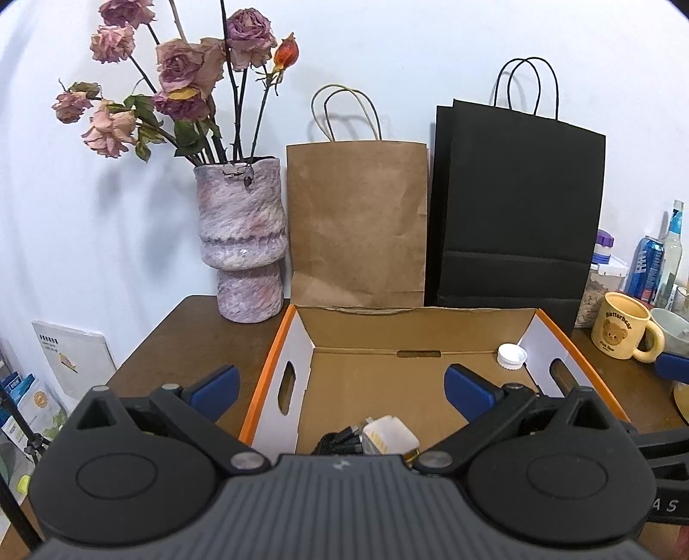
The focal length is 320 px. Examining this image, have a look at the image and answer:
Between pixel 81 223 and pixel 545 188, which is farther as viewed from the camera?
pixel 81 223

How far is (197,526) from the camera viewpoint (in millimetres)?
38

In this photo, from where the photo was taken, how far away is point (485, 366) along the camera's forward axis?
38.2cm

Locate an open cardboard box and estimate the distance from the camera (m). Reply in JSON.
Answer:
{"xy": [387, 320], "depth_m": 0.396}

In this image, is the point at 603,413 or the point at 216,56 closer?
the point at 603,413

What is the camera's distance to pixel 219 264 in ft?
1.40

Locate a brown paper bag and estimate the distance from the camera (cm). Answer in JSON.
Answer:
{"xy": [357, 224], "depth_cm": 45.1}

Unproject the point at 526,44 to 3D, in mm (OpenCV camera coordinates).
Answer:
(309, -409, 355)

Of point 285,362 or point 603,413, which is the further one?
point 285,362

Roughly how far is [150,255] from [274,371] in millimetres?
464

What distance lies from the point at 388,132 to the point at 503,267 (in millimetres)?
266

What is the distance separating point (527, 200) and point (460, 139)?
0.12m

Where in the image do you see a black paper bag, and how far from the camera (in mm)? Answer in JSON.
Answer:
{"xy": [511, 216], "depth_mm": 383}

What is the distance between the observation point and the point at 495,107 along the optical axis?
0.33m

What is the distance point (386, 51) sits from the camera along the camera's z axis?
0.40m

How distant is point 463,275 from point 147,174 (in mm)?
582

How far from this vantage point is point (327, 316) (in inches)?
15.59

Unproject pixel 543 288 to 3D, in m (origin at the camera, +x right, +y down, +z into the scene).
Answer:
(0.301, 0.002, 0.416)

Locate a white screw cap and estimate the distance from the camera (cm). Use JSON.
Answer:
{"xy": [511, 356], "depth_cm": 37.5}

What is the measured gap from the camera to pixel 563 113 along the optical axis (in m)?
0.40

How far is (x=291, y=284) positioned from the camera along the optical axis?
1.678 ft
